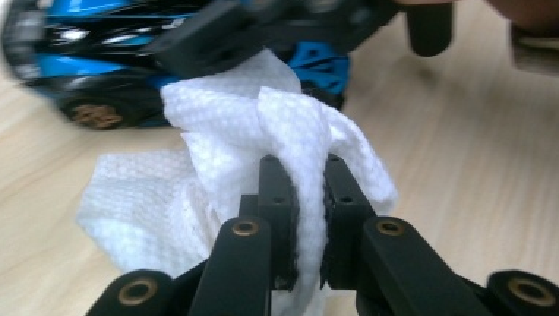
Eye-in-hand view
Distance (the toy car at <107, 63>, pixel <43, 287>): 8.8 centimeters.
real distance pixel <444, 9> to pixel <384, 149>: 7.2 centimeters.
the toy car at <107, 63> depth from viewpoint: 12.6 centimeters.
